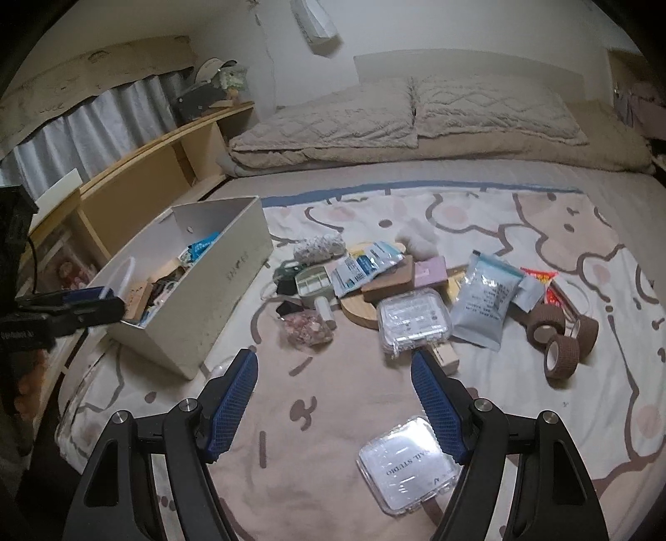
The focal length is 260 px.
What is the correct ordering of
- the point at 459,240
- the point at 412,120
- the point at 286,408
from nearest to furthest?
the point at 286,408 < the point at 459,240 < the point at 412,120

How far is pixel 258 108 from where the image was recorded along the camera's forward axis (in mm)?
1058

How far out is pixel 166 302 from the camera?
0.246 m

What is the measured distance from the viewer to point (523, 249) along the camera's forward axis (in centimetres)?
30.9

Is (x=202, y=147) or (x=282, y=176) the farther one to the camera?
(x=202, y=147)

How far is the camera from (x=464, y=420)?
66 millimetres

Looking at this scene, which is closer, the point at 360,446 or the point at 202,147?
the point at 360,446

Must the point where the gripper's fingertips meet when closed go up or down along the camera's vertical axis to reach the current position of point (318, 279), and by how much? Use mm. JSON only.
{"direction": "up", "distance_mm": 46}

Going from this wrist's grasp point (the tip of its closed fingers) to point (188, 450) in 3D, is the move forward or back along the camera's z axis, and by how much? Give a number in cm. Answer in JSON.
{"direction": "back", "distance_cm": 7.7}

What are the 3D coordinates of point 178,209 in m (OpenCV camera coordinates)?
(-0.354, -0.174, 0.484)

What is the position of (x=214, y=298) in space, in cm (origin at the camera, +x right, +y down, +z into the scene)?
(-16.9, 1.7, 33.2)

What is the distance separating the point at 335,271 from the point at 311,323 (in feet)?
0.340

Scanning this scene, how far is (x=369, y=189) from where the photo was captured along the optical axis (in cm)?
53.4

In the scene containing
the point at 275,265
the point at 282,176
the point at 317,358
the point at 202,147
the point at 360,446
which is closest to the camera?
the point at 360,446

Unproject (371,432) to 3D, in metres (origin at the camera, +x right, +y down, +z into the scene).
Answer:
(0.032, 0.128, 0.199)

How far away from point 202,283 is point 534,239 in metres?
0.497

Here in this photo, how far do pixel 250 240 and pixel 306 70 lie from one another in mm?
1040

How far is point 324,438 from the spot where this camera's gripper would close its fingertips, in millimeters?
126

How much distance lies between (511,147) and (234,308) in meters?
0.883

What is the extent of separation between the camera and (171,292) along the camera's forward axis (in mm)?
254

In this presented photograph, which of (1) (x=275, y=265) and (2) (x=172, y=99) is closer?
(1) (x=275, y=265)

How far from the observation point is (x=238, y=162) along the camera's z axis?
87.3 centimetres

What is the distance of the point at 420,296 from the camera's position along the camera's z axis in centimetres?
27.0

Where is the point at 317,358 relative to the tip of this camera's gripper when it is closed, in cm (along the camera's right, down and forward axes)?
(-2.0, 4.3, 14.7)

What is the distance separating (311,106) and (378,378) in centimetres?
102.6

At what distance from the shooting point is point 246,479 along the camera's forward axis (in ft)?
0.593

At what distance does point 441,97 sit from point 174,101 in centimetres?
120.8
